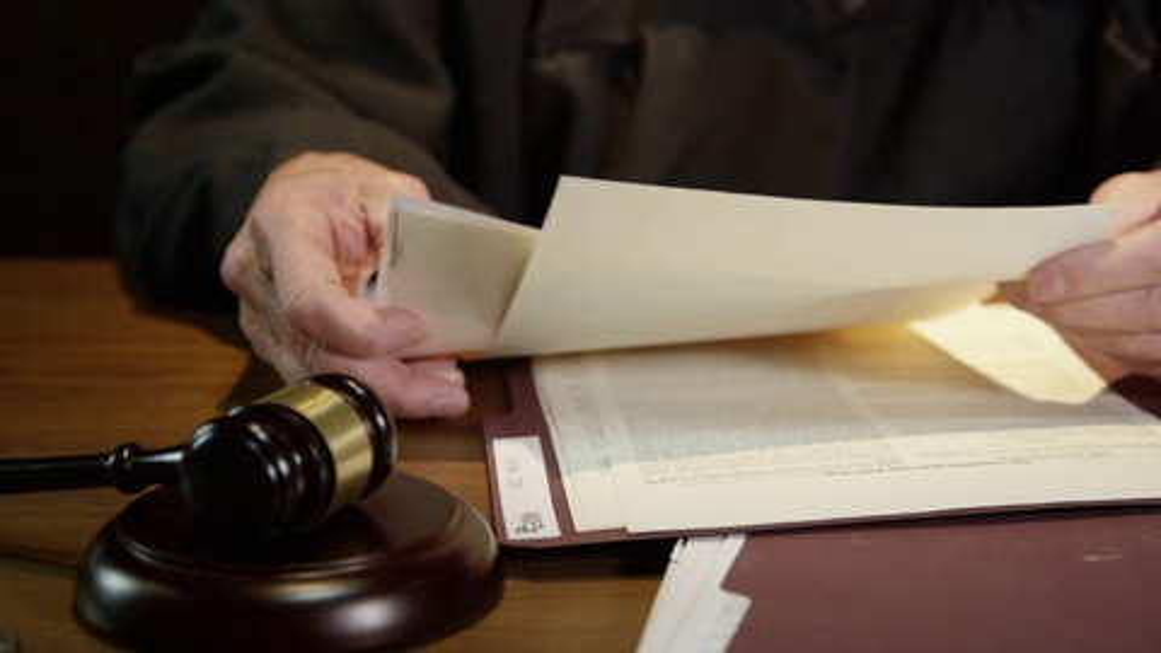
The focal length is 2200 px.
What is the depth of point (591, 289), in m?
0.906
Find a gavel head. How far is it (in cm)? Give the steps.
Location: (289, 458)
Edges: (185, 497), (390, 419)
Span in pixels = sqrt((390 - 185)^2 + (497 - 419)^2) = 219 px
Physical span: about 7.0 cm
Depth = focal length * physical span / span in pixels = 2200 * 7.0 / 219 = 70.3 cm
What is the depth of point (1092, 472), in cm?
82.2
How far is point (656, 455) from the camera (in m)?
0.837
